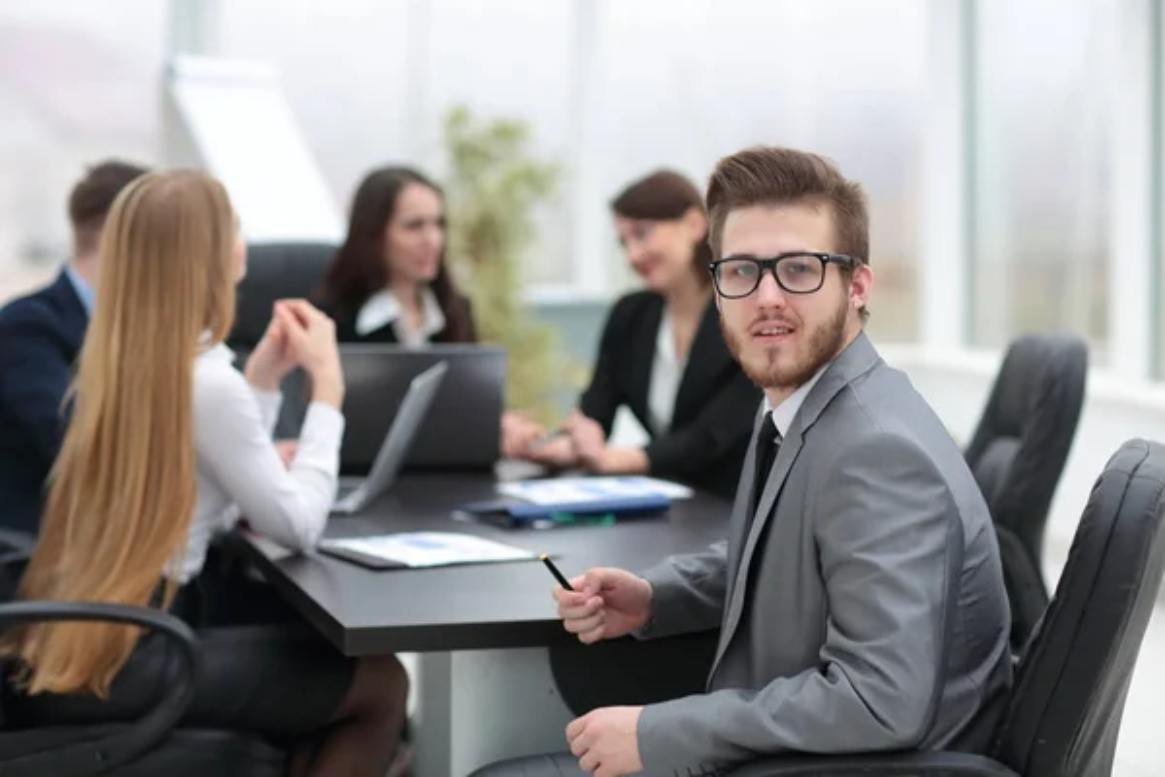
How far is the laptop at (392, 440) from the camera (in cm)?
304.1
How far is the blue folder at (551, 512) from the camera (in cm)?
286.3
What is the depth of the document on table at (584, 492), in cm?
311.1
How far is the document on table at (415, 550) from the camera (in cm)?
253.5
